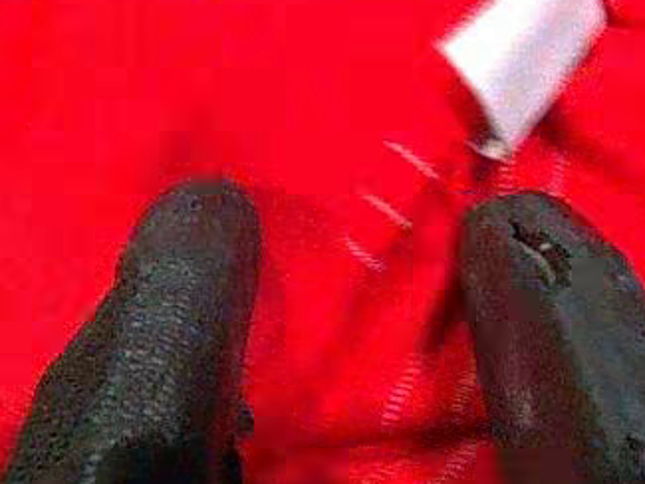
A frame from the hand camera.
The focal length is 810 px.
Taking depth into account, the white label at x=522, y=40 and pixel x=461, y=64 are 1.0 cm apart.
Taking depth into account, pixel x=586, y=362 and pixel x=300, y=225 are 4.3 cm apart.
Taking depth into account, pixel x=469, y=6 and pixel x=203, y=284 are 5.4 cm apart.
Taking depth into account, pixel x=302, y=131 and pixel x=34, y=185 are 4.4 cm apart.
From the viewpoint of this photo, the white label at x=522, y=40 is 9.8 cm away.
Pixel x=469, y=6 sits 10.3 cm from the camera.
